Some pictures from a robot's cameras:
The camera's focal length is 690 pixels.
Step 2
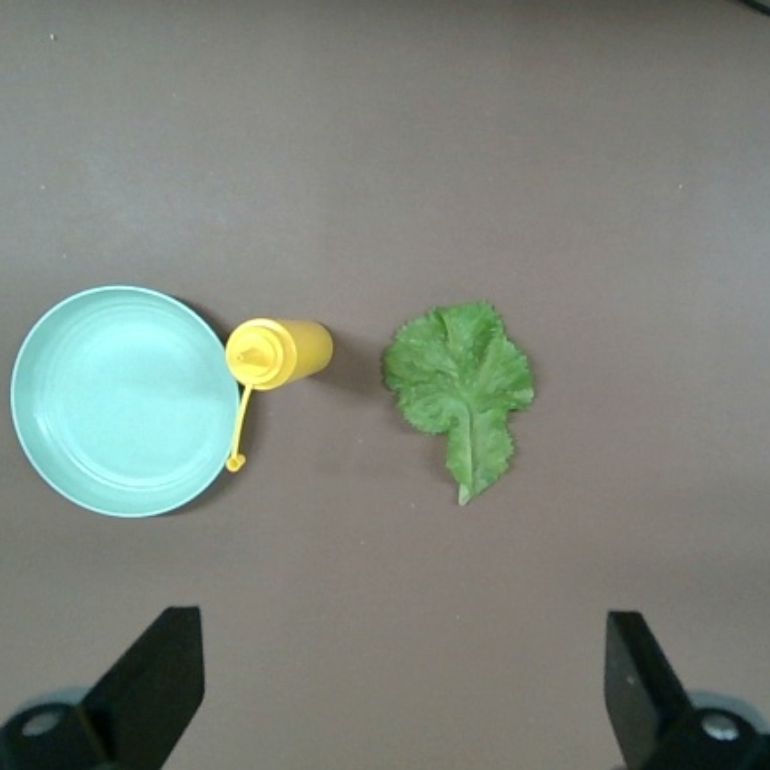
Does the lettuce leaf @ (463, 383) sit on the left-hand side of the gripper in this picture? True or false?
false
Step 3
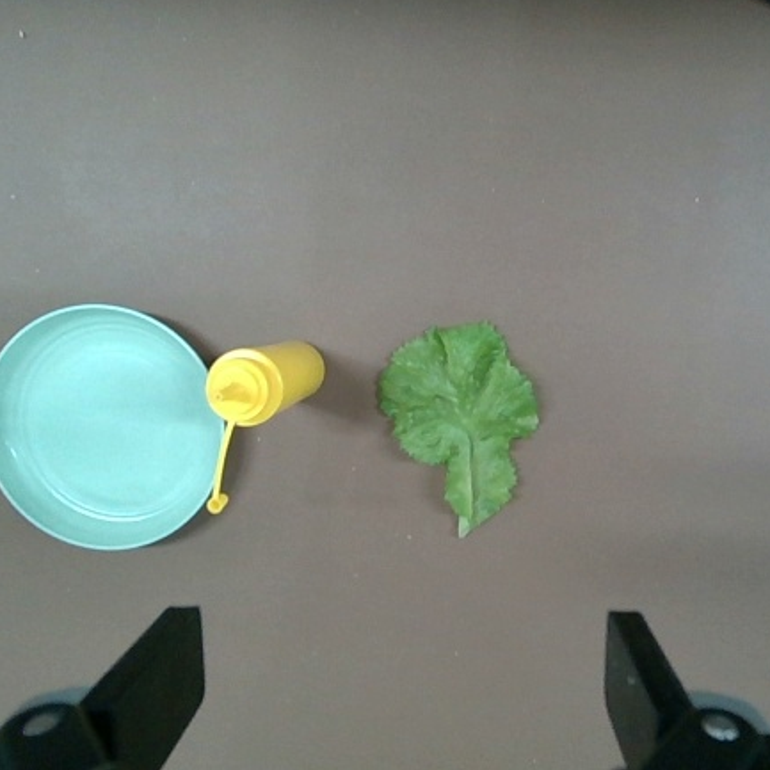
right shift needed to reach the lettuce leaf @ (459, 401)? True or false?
true
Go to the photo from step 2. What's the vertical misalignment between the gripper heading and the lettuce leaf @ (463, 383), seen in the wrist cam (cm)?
0.5 up
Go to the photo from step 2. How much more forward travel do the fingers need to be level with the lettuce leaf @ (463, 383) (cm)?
42.1
